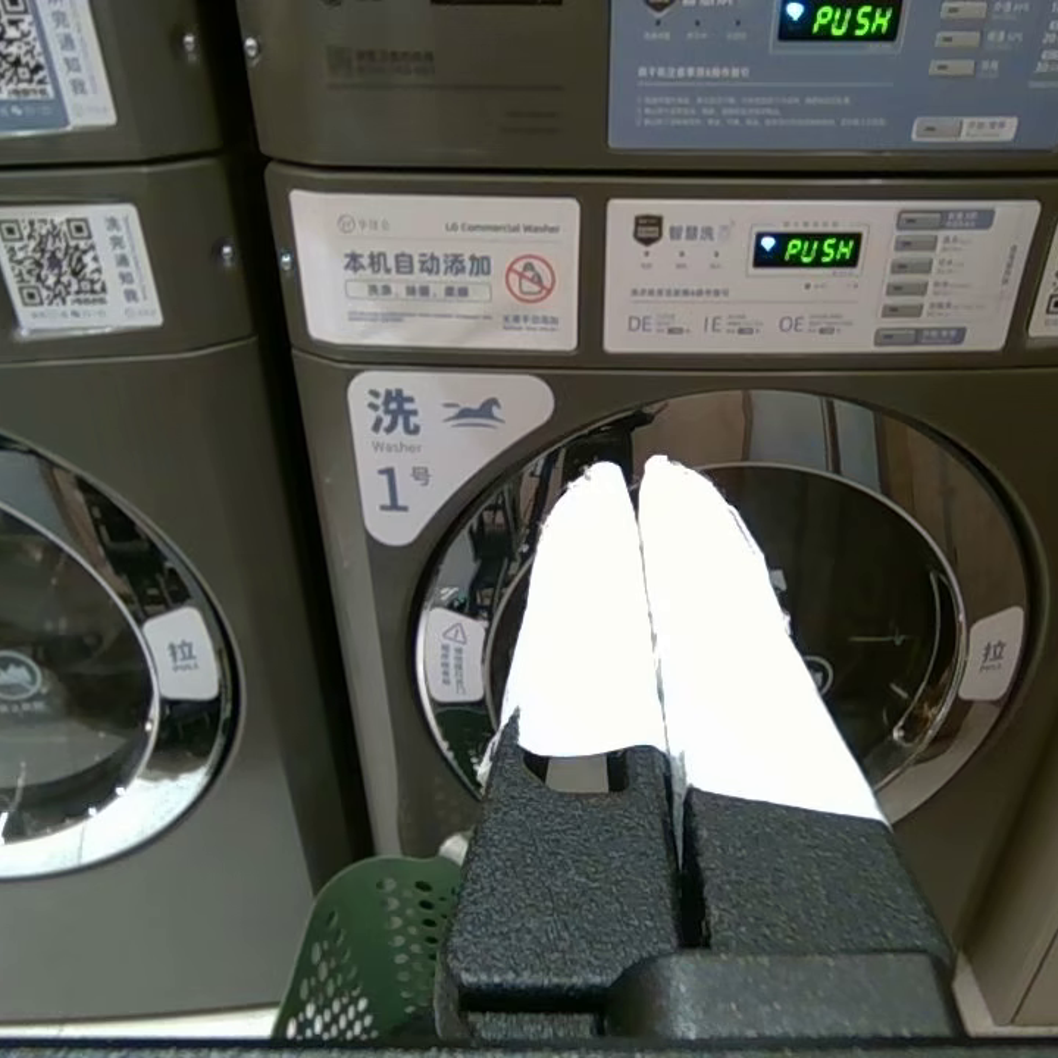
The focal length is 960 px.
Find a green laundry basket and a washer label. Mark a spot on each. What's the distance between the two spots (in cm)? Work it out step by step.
Green laundry basket: at (359, 994), depth ≈ 102.8 cm
Washer label: at (431, 269), depth ≈ 63.5 cm
Difference across the image ≈ 68.3 cm
Depth difference = 102.8 − 63.5 = 39.3 cm
Distance = √(difference across the image² + depth difference²) = √(68.3² + 39.3²) = 78.8 cm
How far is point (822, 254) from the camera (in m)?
0.624
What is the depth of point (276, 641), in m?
0.861
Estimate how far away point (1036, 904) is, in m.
1.055
